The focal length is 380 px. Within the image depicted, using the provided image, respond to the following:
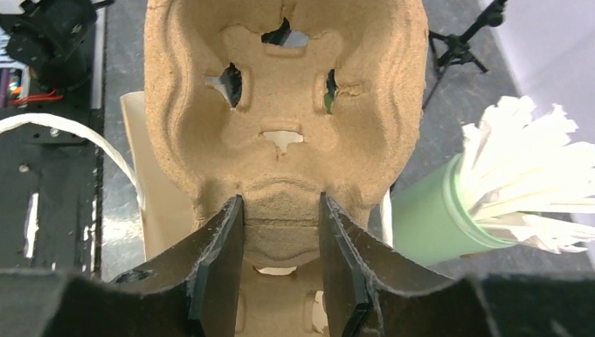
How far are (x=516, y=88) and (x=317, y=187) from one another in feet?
2.337

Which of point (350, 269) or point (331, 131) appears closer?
point (350, 269)

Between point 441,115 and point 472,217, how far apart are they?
0.298 metres

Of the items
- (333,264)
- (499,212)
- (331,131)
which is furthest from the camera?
(499,212)

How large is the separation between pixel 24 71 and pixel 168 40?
0.454 meters

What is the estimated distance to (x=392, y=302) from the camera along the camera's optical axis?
0.159 ft

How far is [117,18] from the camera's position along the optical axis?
530 millimetres

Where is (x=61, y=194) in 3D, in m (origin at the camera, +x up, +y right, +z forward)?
(-0.030, -0.270, 0.422)

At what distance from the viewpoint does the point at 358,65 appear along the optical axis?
0.157 meters

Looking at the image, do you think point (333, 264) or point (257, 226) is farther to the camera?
point (257, 226)

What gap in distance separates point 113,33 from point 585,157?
0.587 meters

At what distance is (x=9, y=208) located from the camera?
0.399 metres

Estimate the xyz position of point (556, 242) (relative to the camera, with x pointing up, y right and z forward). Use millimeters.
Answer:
(-61, 214, 317)

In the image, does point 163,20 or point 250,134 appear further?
point 250,134

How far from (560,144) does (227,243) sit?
0.377 meters

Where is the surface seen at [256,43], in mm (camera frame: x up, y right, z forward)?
(56, -18, 168)

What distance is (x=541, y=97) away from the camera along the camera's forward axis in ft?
2.294

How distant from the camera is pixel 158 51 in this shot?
128mm

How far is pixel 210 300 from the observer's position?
0.077 metres

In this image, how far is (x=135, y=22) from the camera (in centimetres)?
53.7

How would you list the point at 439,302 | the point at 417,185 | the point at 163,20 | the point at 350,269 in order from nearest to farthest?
1. the point at 439,302
2. the point at 350,269
3. the point at 163,20
4. the point at 417,185

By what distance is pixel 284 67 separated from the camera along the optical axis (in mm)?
172

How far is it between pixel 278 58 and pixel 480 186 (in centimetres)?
29.9
